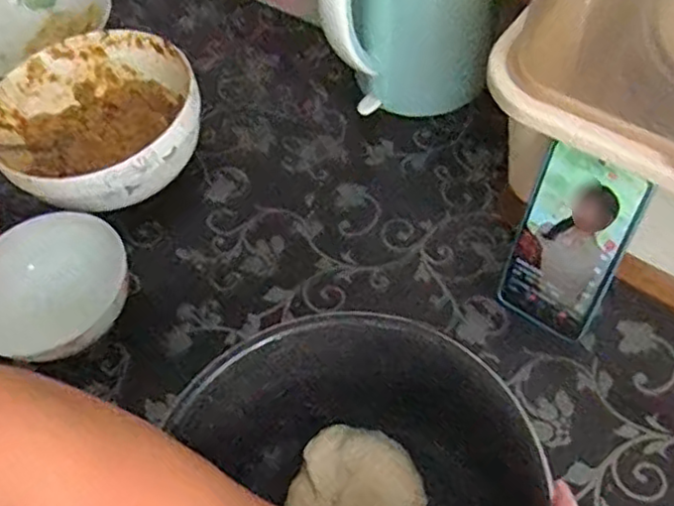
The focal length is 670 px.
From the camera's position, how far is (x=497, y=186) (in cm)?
68.4

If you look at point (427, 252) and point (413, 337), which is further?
point (427, 252)

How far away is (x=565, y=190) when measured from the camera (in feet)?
1.663

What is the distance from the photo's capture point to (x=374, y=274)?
63.5 cm

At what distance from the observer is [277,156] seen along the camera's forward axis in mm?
751

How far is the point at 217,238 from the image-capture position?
685mm

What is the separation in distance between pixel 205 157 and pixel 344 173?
0.158 meters

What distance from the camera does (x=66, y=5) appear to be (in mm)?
968

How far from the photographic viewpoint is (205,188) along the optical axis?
73.0 cm

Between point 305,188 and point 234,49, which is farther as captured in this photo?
point 234,49

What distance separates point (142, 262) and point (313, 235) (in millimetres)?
173

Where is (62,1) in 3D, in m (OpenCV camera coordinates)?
(-0.385, -0.354, 0.963)

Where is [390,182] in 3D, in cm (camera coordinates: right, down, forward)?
(5.7, -7.6, 71.2)

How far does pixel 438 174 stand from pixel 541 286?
0.193m

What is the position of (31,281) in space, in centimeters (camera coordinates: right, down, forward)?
(-28.3, 2.6, 63.5)

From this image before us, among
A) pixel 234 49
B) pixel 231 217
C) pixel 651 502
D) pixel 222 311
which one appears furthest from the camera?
pixel 234 49

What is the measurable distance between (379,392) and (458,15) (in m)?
0.400

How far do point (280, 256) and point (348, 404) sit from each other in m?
0.190

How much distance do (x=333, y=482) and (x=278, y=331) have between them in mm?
123

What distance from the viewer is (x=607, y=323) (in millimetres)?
577

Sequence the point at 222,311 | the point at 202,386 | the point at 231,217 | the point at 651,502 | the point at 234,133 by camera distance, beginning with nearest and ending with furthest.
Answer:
the point at 202,386 → the point at 651,502 → the point at 222,311 → the point at 231,217 → the point at 234,133

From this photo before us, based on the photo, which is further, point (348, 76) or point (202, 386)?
point (348, 76)

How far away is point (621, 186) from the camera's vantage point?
1.578 ft
